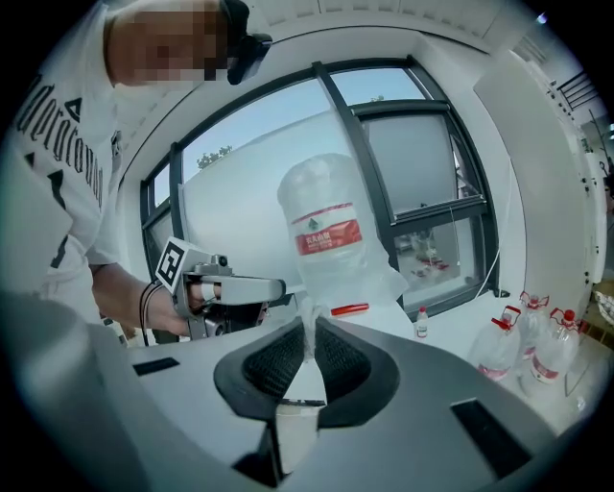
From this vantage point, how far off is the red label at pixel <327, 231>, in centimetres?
34.7
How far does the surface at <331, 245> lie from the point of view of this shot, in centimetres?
35.0
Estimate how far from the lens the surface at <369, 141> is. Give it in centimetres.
84.2
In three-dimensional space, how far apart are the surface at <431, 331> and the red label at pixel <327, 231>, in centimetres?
101.1
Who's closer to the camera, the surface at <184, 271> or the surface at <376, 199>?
surface at <184, 271>
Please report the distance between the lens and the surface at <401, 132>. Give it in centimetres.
79.4
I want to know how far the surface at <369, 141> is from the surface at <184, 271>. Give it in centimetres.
118.6
